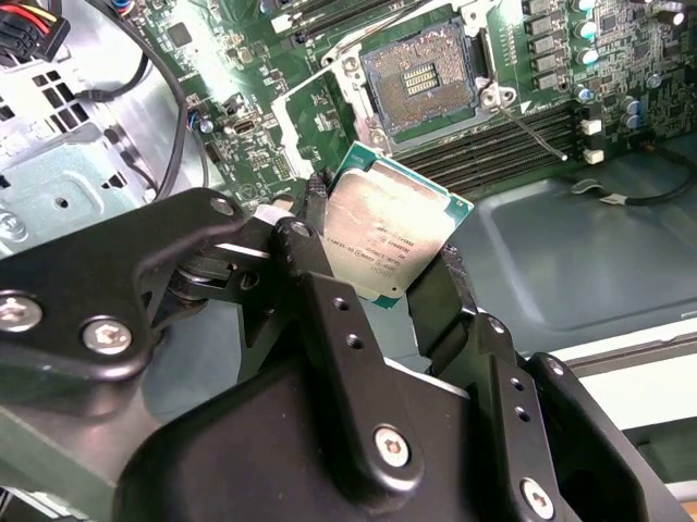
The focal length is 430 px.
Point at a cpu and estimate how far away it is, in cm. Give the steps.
Pixel: (393, 235)
Edge pixels: (327, 200), (432, 258)
Span in the image = √((432 - 327)² + (258 - 200)²) = 120 px
Physical span ≈ 4.2 cm
Depth = focal length × physical span / span in the image = 430 × 4.2 / 120 = 15.1 cm
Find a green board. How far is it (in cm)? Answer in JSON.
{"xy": [328, 136], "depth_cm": 27.6}
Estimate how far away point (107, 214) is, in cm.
21.8
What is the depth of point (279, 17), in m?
0.22
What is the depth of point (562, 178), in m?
0.29
